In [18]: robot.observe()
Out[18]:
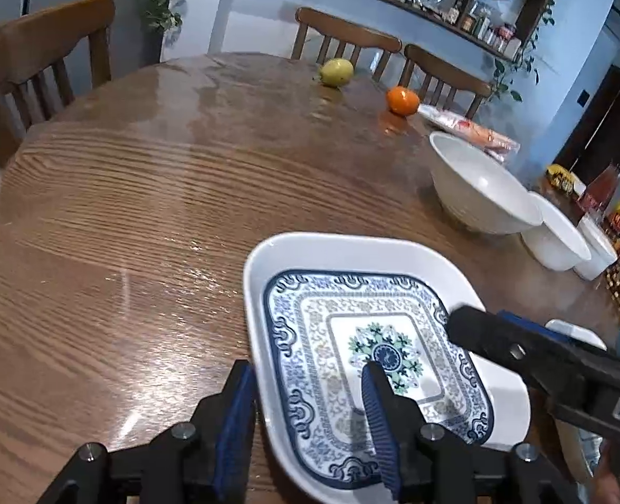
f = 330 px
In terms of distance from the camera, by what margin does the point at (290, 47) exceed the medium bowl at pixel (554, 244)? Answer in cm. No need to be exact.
approximately 100 centimetres
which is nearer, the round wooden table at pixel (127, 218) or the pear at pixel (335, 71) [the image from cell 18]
the round wooden table
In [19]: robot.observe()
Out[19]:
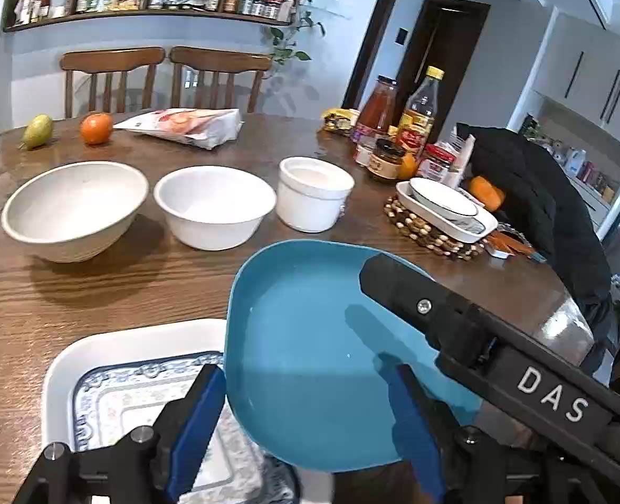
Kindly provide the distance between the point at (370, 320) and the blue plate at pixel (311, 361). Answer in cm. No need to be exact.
approximately 4 centimetres
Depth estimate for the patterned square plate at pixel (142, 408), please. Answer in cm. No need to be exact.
approximately 15 centimetres
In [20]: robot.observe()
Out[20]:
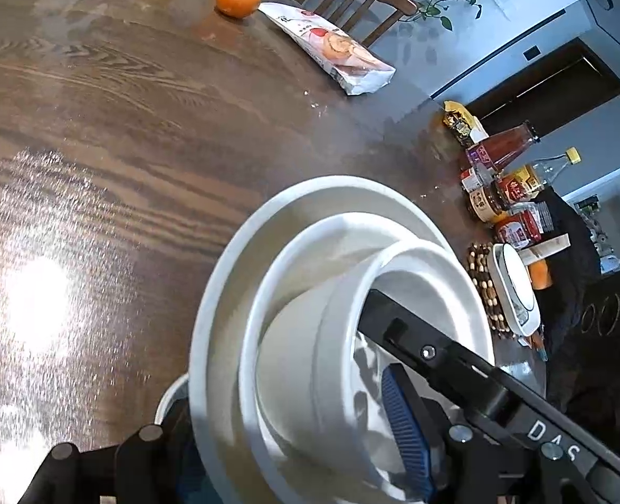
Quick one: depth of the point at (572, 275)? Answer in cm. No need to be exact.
approximately 54 centimetres
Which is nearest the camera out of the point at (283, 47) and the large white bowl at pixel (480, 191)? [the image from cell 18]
the large white bowl at pixel (480, 191)
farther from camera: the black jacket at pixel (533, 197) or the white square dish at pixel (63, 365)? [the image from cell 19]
the black jacket
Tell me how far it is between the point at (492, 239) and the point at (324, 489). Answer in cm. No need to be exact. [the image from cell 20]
approximately 60 centimetres
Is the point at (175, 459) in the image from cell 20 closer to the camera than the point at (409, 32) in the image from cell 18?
yep
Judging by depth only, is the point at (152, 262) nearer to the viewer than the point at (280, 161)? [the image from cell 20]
yep
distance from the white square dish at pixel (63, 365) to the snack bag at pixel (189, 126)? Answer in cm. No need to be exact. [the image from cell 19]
approximately 42 centimetres
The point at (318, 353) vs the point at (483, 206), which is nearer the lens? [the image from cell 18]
the point at (318, 353)
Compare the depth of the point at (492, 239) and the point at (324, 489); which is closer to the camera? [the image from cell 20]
the point at (324, 489)
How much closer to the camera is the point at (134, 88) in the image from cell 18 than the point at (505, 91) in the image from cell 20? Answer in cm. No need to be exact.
244 centimetres
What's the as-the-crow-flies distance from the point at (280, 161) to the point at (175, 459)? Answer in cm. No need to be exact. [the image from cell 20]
approximately 26 centimetres
